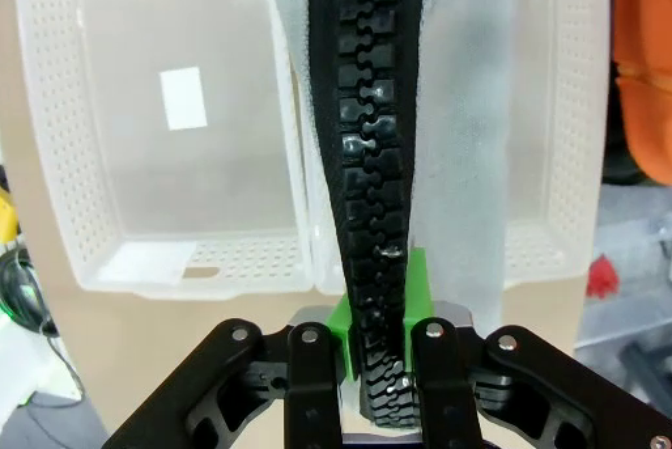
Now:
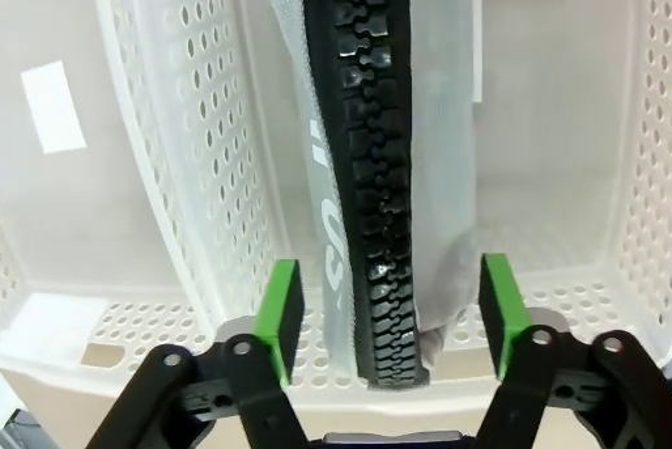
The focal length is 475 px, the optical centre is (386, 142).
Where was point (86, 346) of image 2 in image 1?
[185, 269]
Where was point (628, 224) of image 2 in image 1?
[555, 188]
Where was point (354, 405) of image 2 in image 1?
hidden
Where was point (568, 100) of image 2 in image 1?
[514, 108]
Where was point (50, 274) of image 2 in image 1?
[146, 226]
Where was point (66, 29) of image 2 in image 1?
[204, 46]
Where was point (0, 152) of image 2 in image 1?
[126, 128]
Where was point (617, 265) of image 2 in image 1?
[551, 217]
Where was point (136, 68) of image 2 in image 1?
[289, 69]
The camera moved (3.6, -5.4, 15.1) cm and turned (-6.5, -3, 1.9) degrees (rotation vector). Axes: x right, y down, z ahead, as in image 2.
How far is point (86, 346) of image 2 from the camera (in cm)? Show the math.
In image 1: (185, 269)
Lens distortion: too large to triangulate
Depth by eye ≈ 22.7 cm
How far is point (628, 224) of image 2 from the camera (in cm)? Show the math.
In image 1: (555, 188)
Lens distortion: too large to triangulate
Depth by eye ≈ 23.2 cm
